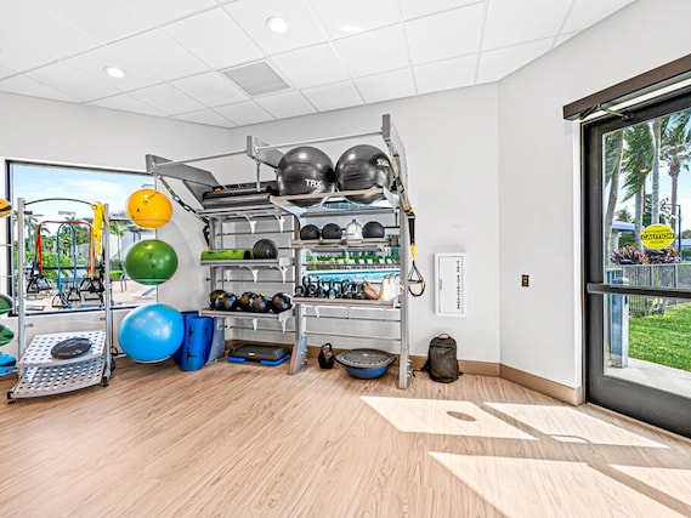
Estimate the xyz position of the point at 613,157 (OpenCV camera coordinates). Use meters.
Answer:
(2.30, -0.88, 2.94)

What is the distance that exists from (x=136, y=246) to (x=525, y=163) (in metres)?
4.26

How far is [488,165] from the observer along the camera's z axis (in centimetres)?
375

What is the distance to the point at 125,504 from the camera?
5.94 feet

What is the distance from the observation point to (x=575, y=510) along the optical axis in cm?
179

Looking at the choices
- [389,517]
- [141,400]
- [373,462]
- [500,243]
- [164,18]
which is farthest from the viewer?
[500,243]

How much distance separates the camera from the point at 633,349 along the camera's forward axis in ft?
9.39

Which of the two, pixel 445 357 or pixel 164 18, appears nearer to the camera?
pixel 164 18

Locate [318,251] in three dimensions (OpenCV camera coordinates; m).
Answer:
(-0.34, -0.09, 4.26)

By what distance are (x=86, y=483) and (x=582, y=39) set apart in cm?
487

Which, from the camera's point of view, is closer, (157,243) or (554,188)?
(554,188)

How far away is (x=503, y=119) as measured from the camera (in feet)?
12.0

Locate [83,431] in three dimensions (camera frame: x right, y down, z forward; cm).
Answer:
(-203, 134, 258)

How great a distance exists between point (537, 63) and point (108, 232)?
4.78m

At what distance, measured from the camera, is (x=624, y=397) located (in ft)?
9.27

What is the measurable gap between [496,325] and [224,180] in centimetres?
408

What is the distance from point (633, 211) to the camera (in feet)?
9.21

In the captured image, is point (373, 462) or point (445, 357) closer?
point (373, 462)

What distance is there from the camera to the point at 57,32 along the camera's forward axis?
2755 millimetres

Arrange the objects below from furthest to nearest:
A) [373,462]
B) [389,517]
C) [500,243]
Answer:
[500,243] → [373,462] → [389,517]

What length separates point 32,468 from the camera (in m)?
2.12

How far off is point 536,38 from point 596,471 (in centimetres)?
334

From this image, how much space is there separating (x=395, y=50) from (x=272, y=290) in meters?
3.20
